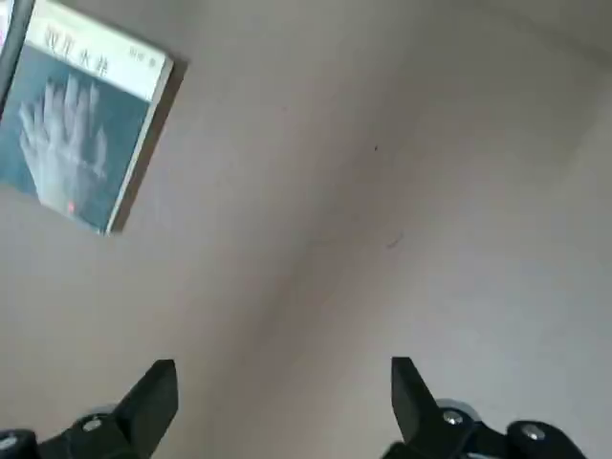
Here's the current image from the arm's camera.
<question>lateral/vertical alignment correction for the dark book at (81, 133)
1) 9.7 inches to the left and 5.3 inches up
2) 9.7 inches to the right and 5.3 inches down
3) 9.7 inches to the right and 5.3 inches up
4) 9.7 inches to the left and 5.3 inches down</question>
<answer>1</answer>
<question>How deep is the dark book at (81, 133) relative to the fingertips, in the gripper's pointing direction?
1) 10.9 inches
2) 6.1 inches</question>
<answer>1</answer>
